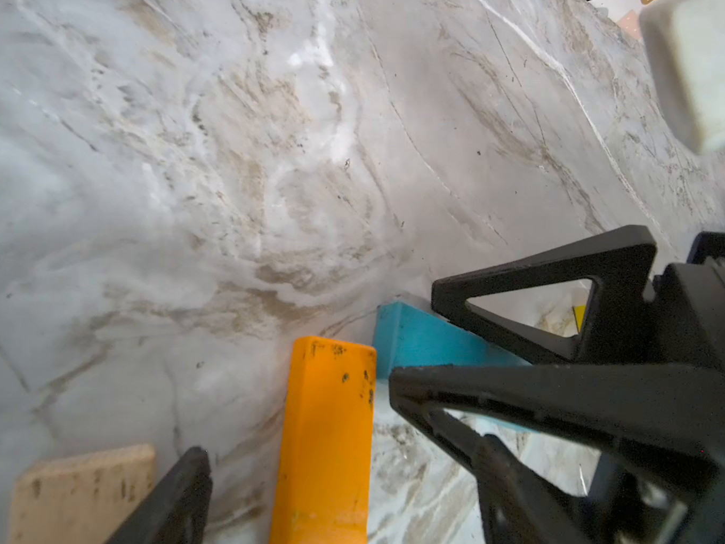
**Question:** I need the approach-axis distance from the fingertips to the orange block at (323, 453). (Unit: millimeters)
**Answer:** 14 mm

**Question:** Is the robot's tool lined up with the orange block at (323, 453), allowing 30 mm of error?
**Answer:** yes

